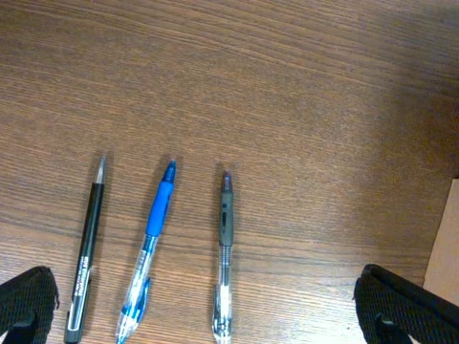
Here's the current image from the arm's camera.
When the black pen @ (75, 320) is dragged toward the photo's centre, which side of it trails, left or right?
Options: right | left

left

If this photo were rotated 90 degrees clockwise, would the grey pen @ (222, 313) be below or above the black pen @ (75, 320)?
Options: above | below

below

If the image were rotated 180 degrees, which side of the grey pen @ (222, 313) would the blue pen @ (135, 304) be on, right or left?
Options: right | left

right

